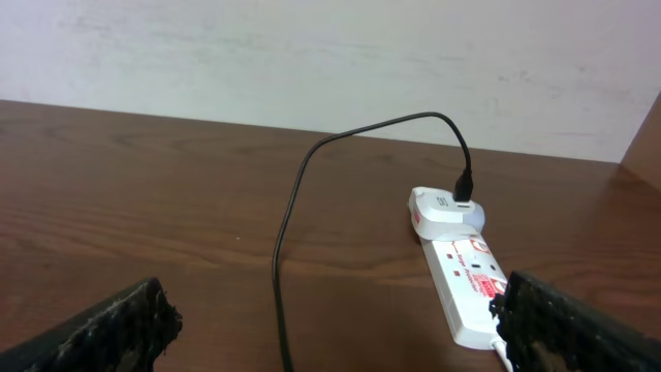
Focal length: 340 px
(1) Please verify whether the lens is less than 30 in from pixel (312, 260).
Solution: Yes.
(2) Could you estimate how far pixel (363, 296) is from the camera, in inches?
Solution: 12 in.
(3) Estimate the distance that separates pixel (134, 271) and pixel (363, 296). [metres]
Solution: 0.21 m.
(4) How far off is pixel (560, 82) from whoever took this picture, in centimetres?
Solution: 56 cm.
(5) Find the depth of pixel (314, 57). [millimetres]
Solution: 550 mm.
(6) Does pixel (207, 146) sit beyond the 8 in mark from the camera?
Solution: Yes.
